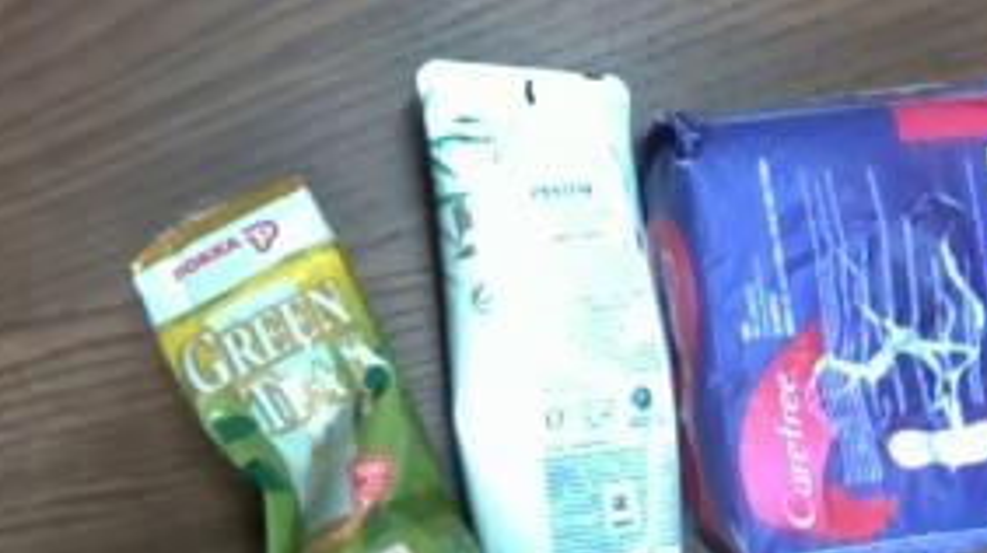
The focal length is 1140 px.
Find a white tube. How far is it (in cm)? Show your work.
Location: (561, 404)
Edges: (461, 443), (673, 419)
Apparent size = sqrt((673 - 461)^2 + (443 - 419)^2) = 213 px
True size ≈ 5.9 cm
Depth = focal length * true size / apparent size = 1140 * 5.9 / 213 = 31.6 cm
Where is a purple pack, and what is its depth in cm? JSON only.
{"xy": [904, 435], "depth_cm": 30.3}
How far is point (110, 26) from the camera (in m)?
0.350
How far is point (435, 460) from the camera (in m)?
0.313
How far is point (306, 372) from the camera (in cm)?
29.8
